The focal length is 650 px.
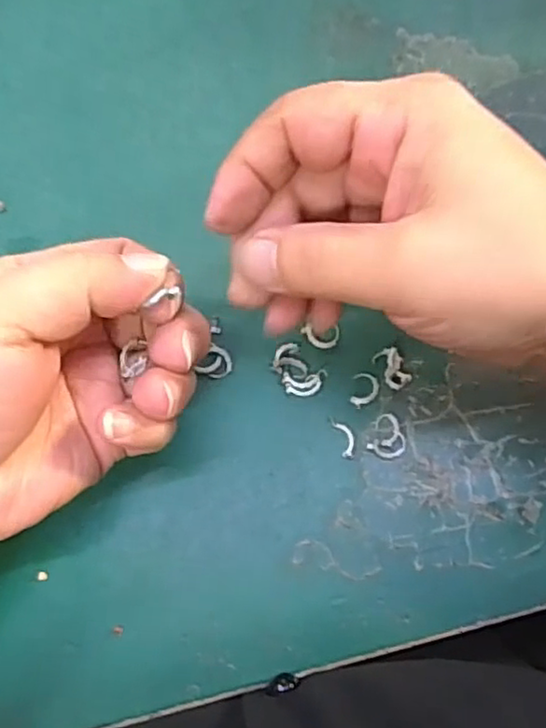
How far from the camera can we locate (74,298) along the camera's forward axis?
0.606ft

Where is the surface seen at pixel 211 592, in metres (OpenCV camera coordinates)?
(-0.023, 0.085, 0.230)

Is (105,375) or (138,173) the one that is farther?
(138,173)

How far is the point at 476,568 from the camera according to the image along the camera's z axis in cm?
23.3

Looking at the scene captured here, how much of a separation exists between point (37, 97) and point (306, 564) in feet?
0.731

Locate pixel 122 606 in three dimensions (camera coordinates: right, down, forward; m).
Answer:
(-0.055, 0.089, 0.228)

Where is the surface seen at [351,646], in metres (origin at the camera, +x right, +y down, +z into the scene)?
(0.029, 0.104, 0.226)

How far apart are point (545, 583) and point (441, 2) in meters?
0.250

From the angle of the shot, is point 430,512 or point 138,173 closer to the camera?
point 430,512

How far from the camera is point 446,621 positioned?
0.750ft

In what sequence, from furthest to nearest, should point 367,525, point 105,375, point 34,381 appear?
point 367,525 → point 105,375 → point 34,381

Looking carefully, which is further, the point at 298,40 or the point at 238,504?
the point at 298,40

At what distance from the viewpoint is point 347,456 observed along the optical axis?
24.6cm

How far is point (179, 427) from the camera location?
25.1 centimetres

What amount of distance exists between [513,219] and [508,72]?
0.160m

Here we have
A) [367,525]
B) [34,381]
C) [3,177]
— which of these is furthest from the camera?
[3,177]

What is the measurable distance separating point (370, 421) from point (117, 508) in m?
0.102

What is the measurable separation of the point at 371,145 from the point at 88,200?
5.61 inches

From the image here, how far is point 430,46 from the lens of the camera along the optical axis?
30.0 cm

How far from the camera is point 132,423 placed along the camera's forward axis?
196 mm

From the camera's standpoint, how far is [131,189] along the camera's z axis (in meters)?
0.286

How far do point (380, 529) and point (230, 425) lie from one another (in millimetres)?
70

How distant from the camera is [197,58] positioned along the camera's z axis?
30.6 cm
